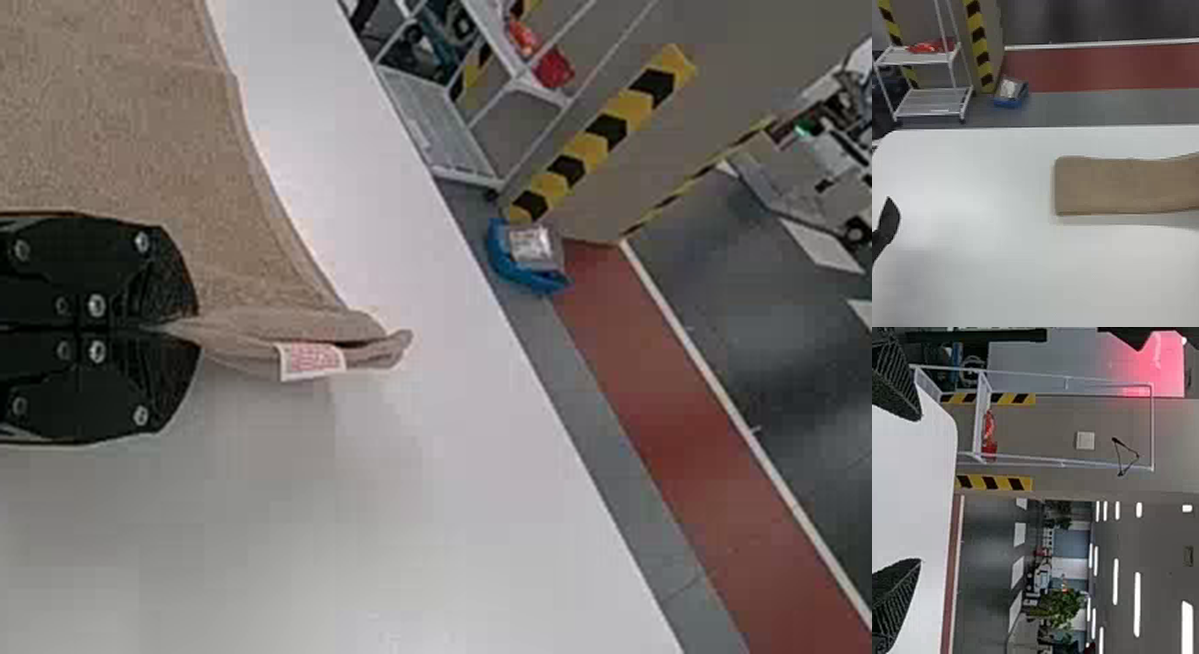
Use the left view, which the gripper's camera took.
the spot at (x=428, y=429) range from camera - 12.1 in
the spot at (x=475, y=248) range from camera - 80.9 in
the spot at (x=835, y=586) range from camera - 89.6 in
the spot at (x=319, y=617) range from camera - 8.6 in
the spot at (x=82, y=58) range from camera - 11.5 in
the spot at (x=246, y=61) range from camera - 15.3 in
